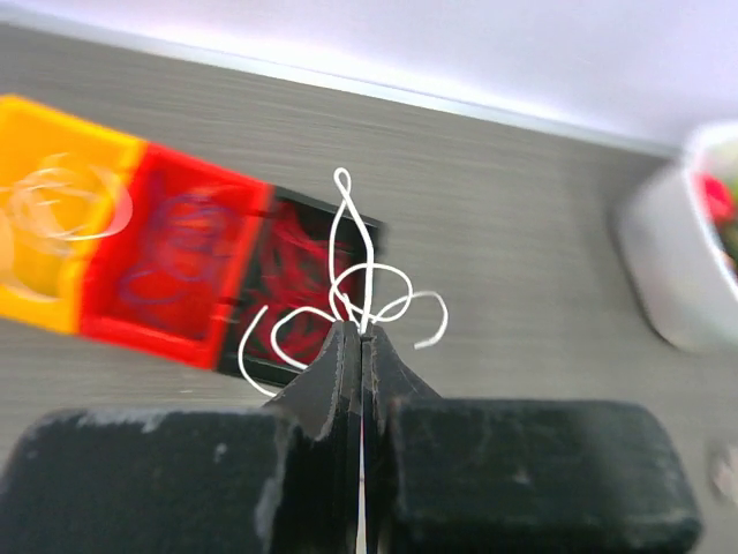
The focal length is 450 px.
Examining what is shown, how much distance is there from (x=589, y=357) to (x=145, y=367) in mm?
517

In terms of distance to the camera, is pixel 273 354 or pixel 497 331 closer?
pixel 273 354

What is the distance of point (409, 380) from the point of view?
0.316 feet

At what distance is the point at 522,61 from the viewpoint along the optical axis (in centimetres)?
59.8

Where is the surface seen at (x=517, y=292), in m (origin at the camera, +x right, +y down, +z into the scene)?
(0.187, 0.017, 0.575)

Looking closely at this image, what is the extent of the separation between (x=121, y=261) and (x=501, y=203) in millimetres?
460

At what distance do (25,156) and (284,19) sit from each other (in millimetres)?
315

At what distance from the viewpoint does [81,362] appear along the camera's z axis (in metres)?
0.41

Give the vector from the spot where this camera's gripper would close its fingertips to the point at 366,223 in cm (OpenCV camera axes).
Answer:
(-0.1, -7.5, 30.7)

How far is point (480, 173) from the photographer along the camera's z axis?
2.024 ft

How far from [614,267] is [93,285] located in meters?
0.63

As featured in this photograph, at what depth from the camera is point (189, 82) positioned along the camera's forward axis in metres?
0.53

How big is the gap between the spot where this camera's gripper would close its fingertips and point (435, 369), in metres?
0.38

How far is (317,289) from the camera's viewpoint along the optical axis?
0.47 m

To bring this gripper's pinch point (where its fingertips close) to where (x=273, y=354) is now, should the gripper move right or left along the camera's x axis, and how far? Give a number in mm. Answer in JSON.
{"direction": "left", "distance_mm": 88}

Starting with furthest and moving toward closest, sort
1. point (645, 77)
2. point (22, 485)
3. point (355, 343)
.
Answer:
point (645, 77) → point (355, 343) → point (22, 485)

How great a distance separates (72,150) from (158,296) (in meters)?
0.16

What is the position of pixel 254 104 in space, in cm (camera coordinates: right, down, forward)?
(-14.1, -21.3, 54.9)

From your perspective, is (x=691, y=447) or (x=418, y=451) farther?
(x=691, y=447)

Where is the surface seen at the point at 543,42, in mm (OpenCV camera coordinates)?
(220, -300, 568)

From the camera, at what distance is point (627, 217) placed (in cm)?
61.3

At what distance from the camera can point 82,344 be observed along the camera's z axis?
1.370 ft

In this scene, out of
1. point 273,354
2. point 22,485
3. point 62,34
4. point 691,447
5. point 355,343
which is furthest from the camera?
point 691,447

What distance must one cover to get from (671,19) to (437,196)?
13.70 inches

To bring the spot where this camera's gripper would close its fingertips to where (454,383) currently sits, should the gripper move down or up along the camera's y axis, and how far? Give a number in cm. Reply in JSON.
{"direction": "down", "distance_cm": 10.0}

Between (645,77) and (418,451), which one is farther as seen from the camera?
(645,77)

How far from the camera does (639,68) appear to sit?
0.61 meters
